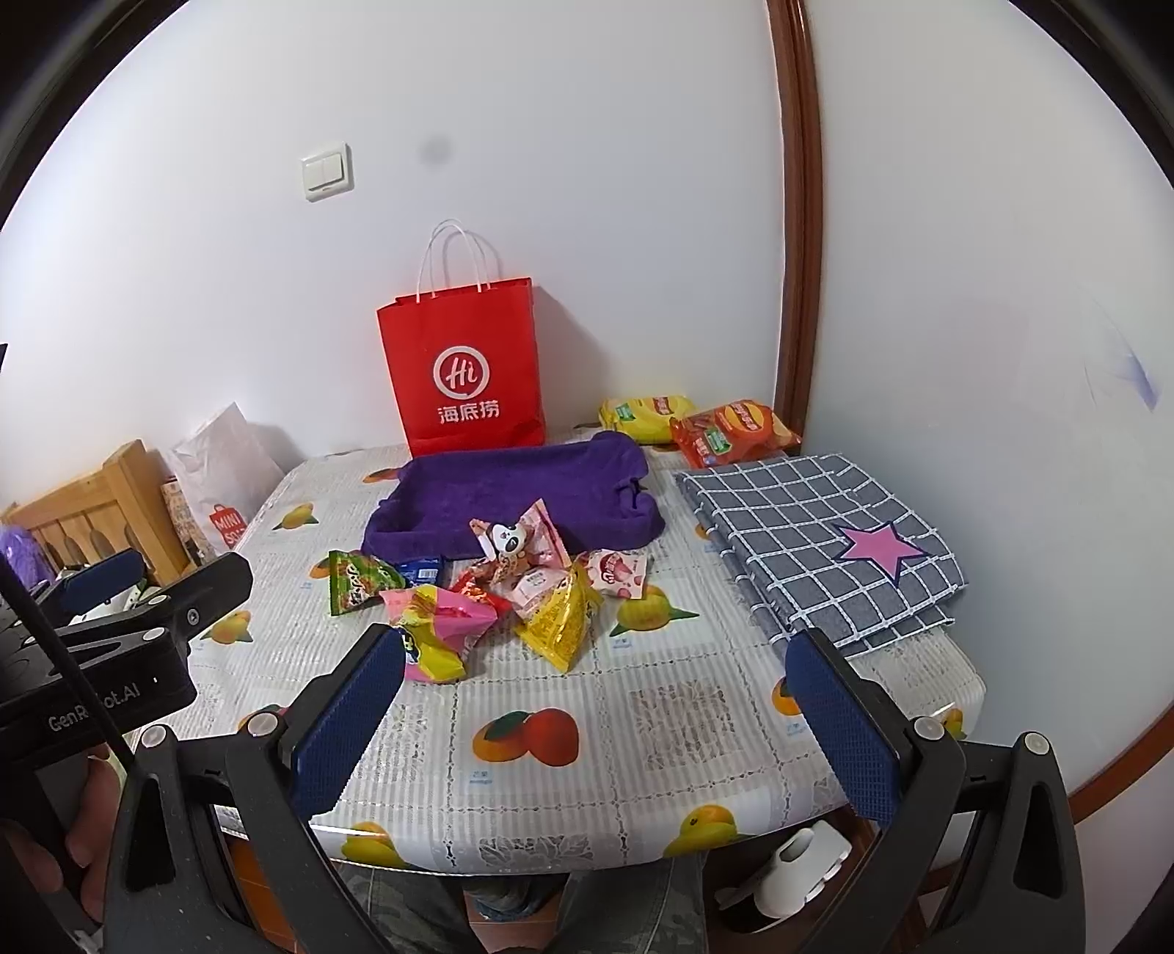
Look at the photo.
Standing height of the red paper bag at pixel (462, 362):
26 centimeters
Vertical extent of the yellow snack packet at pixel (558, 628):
6 centimeters
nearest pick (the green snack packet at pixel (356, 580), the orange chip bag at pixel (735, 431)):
The green snack packet
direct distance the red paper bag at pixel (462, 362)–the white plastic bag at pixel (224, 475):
49 centimeters
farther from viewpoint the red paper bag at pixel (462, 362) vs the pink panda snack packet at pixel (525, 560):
The red paper bag
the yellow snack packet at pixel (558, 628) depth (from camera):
37 centimeters
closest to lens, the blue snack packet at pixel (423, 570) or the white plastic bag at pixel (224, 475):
The blue snack packet
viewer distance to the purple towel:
61 centimeters
